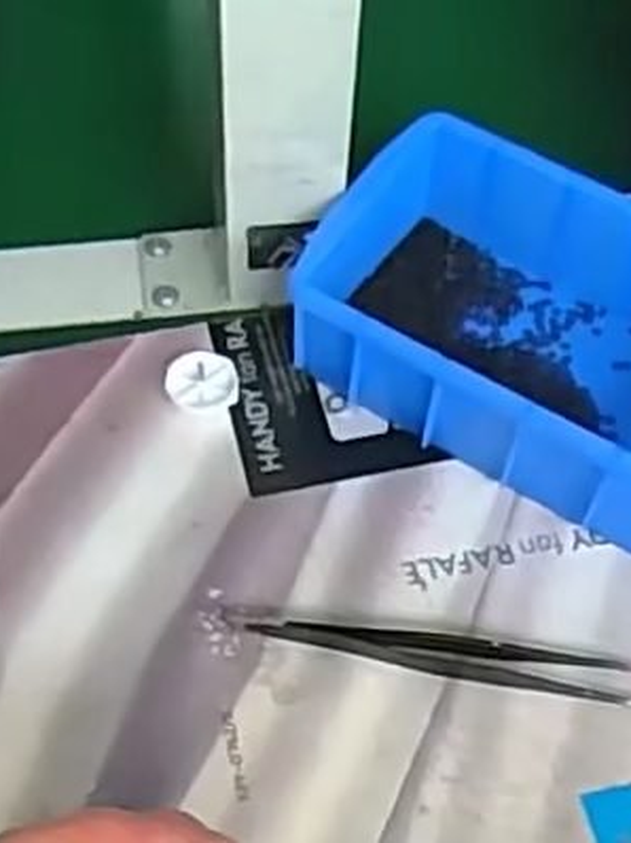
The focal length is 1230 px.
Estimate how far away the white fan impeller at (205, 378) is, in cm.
42.3
